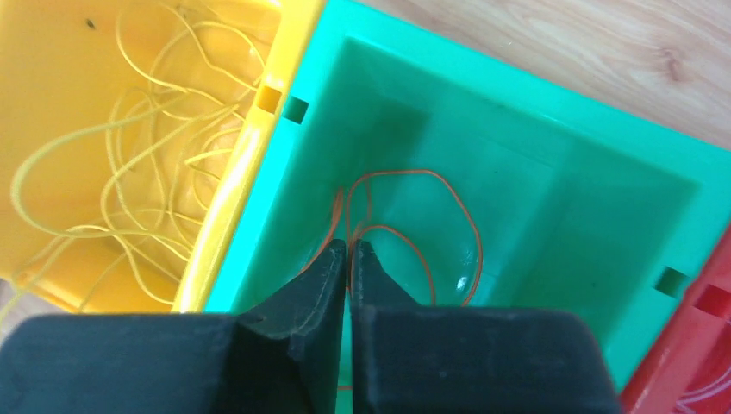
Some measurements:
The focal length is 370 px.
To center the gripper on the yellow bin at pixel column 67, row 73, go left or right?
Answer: Left, no doubt.
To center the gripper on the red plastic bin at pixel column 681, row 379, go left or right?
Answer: Right, no doubt.
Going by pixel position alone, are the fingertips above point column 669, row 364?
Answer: Yes.
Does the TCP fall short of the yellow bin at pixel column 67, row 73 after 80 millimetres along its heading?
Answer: no
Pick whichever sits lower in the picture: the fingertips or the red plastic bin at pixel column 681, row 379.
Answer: The red plastic bin at pixel column 681, row 379 is lower in the picture.
